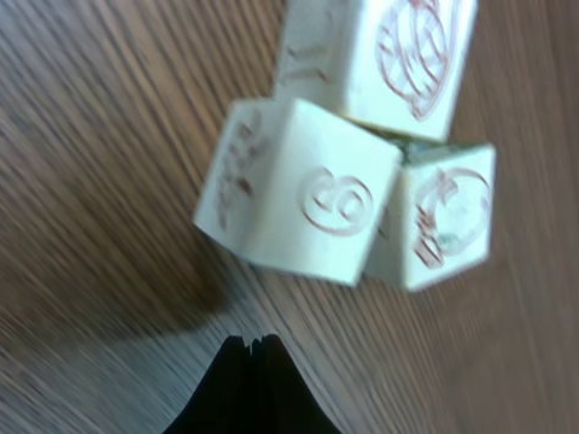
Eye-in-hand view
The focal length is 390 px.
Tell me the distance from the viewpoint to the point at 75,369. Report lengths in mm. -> The camera is 86 mm from the point at 75,369.
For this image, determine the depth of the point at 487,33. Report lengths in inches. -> Maybe 5.1 in.
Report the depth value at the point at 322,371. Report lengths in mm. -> That's 128 mm.
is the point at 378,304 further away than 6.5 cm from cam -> Yep
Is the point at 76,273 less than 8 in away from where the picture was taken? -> Yep
